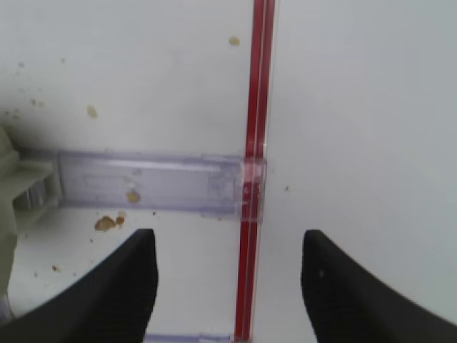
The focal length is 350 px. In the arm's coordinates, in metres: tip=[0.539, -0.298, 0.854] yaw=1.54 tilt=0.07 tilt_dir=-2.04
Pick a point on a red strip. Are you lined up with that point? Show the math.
Red strip: at (253, 172)
Going straight down, the gripper lands at: (238, 166)
Error right in the picture ≈ 0.009 m
Error up in the picture ≈ -0.004 m
Picture right, in the arm's axes = (cos(yaw), sin(yaw)) = (cos(1.54), sin(1.54)) = (0.031, 1.000)
Picture up, in the arm's axes = (-sin(yaw), cos(yaw)) = (-1.000, 0.031)
Move = error right × picture right + error up × picture up = 0.009 × (0.031, 1.000) + (-0.004) × (-1.000, 0.031) = (0.004, 0.009) m
New position = tip + move = (0.539, -0.298) + (0.004, 0.009) = (0.543, -0.289) m
Distance to move = √(0.004² + 0.009²) = 0.010 m
Lined up (within 0.02 m)? 0.010 < 0.02, so yes
